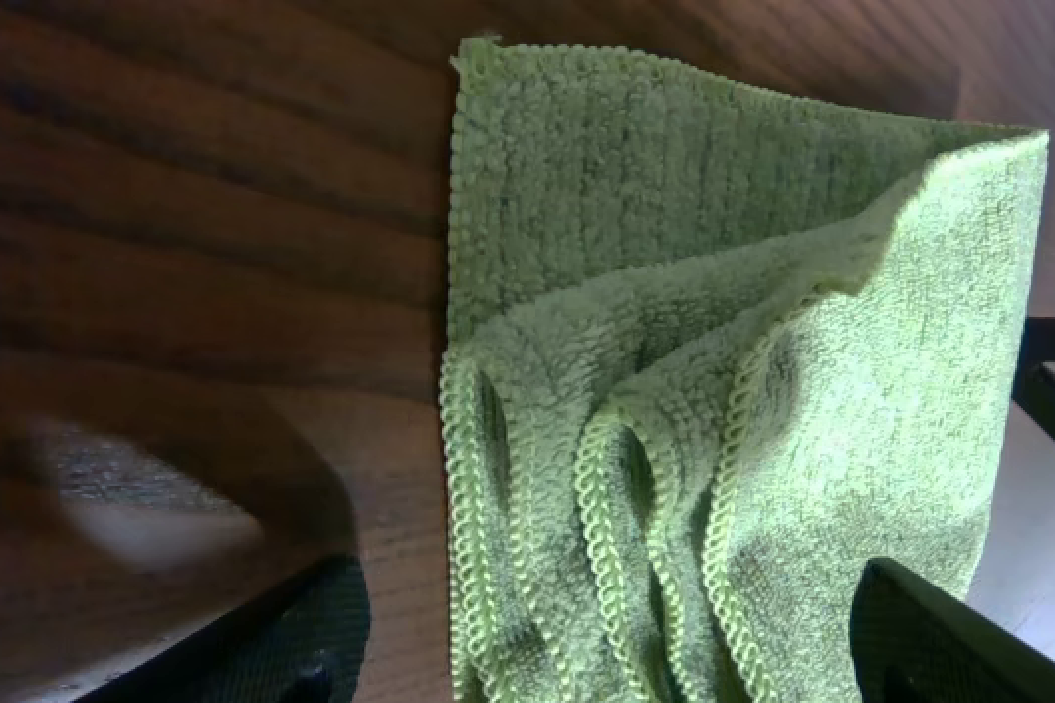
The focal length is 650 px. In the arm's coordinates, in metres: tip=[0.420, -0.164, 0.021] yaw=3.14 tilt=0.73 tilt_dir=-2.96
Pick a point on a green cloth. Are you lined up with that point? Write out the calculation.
Green cloth: pixel (743, 249)
Where the gripper would land if lowered straight down: (590, 583)
Offset right in the picture ~ 0.045 m
Offset up in the picture ~ 0.043 m
Picture right, in the arm's axes = (cos(yaw), sin(yaw)) = (cos(3.14), sin(3.14)) = (-1.000, 0.002)
Picture up, in the arm's axes = (-sin(yaw), cos(yaw)) = (-0.002, -1.000)
Move = offset right * picture right + offset up * picture up = 0.045 * (-1.000, 0.002) + 0.043 * (-0.002, -1.000) = (-0.045, -0.043) m
Target = tip + move = (0.420, -0.164) + (-0.045, -0.043) = (0.375, -0.207) m
Length of the move = sqrt((-0.045)**2 + (-0.043)**2) = 0.062 m
Lined up (within 0.02 m)? 0.062 >= 0.02, so no
